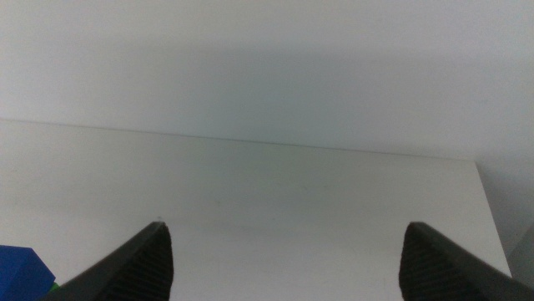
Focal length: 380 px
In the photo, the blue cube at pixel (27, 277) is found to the left of the gripper.
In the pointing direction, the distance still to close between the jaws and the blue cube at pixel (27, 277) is 6.3 inches.
